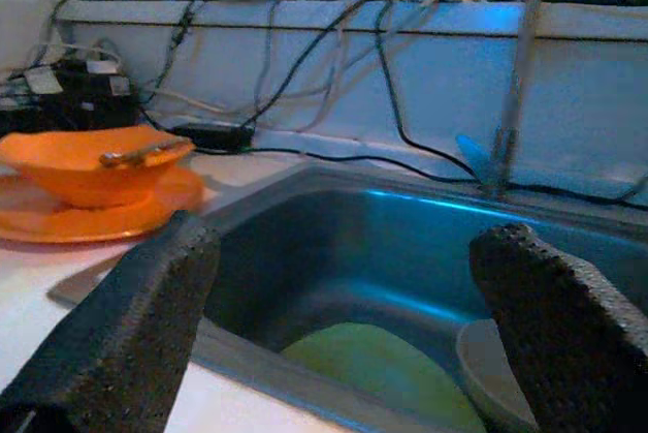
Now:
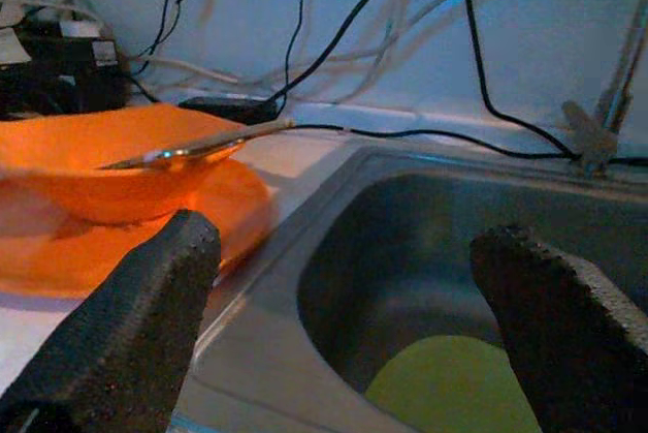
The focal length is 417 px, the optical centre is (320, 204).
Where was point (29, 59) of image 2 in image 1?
[61, 90]
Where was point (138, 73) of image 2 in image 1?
[146, 103]
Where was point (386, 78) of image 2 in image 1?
[334, 111]
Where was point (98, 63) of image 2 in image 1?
[114, 93]
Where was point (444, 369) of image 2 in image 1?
[346, 349]
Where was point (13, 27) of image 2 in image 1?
[52, 65]
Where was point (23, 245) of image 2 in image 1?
[16, 215]
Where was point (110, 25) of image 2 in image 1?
[128, 64]
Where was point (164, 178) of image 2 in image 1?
[110, 173]
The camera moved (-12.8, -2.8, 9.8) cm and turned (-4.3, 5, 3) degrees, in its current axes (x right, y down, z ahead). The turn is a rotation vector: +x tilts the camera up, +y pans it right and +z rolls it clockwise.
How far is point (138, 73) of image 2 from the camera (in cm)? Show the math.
Same point in image 1: (146, 103)
Lens distortion: small
With the camera's turn undone = (146, 103) rotated by (4.3, -5, -3) degrees = (91, 75)
Parallax in x = 91 - 138 = -47 px
Pixels from centre = 91 - 320 = -229 px
Depth = (focal length × move right - pixels from centre × move ahead) / parallax = (417 × (-12.8) - (-229) × 9.8) / (-47) = (-5337.6 - (-2244.2)) / (-47) = -3093.4 / (-47) = 65.8 cm
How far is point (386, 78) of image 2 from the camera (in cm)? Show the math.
Same point in image 1: (334, 111)
Lens distortion: small
With the camera's turn undone = (334, 111) rotated by (4.3, -5, -3) degrees = (292, 78)
Parallax in x = 292 - 386 = -94 px
Pixels from centre = 292 - 320 = -28 px
Depth = (focal length × move right - pixels from centre × move ahead) / parallax = (417 × (-12.8) - (-28) × 9.8) / (-94) = (-5337.6 - (-274.4)) / (-94) = -5063.2 / (-94) = 53.9 cm
